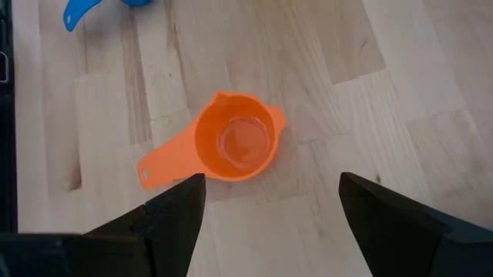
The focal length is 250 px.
> Please report the left/right offset of the orange cup near (235, 144) from the gripper. In centimeters, please.
Left: 2.3cm
> How far ahead, along the approach direction, is the orange cup near (235, 144) from the gripper fingers in centimeters?
12.4cm
